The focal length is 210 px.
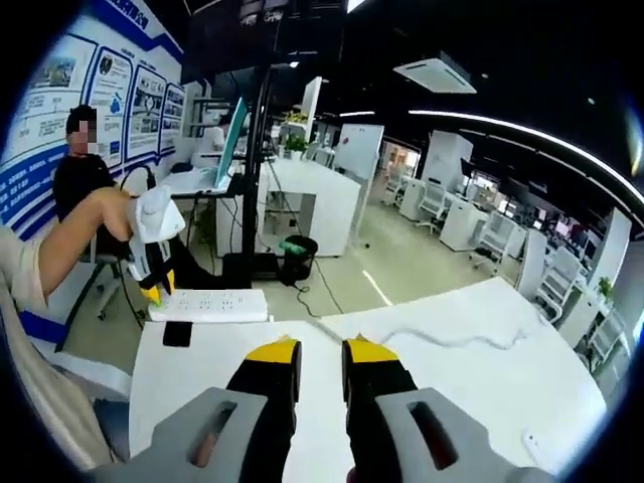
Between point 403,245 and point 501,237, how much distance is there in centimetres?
165.0

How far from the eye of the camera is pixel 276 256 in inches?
71.90

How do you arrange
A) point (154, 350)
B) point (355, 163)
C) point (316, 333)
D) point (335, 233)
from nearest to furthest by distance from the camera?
1. point (154, 350)
2. point (316, 333)
3. point (335, 233)
4. point (355, 163)

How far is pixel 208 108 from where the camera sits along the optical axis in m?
3.646

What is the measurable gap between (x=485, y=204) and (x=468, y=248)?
162.9cm

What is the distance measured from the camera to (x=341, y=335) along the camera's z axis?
1.139 ft

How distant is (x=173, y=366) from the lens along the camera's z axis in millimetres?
211

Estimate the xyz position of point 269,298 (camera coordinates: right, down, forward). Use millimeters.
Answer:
(-367, 379, 1432)

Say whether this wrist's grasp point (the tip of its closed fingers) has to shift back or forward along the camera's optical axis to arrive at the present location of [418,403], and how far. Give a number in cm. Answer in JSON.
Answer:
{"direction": "back", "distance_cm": 7.7}

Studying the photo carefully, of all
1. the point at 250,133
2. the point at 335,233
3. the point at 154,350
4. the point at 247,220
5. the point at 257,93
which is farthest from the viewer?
the point at 335,233

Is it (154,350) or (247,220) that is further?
(247,220)

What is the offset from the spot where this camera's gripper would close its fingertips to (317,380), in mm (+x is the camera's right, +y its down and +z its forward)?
(-17, 140, 132)

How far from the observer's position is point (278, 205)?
2.819m

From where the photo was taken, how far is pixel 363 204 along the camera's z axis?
216.0 centimetres

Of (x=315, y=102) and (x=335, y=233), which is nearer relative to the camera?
(x=335, y=233)

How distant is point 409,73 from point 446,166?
3311 millimetres

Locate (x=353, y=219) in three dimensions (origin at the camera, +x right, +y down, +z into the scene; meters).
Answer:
(0.349, -0.267, 2.259)

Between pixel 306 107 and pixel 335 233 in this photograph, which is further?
pixel 306 107

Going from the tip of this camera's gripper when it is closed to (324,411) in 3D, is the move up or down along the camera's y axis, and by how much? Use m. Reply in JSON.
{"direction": "down", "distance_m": 0.164}

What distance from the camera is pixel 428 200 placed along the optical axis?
3.315 meters

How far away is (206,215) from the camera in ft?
8.409

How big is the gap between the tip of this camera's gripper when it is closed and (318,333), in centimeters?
23.8

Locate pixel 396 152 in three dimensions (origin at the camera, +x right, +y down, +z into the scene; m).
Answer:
(1.920, -2.342, 4.785)

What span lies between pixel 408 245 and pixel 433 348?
8.560 ft

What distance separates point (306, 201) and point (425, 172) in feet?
15.638

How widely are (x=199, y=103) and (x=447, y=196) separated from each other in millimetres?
5443

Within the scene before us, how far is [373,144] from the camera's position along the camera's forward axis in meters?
1.902
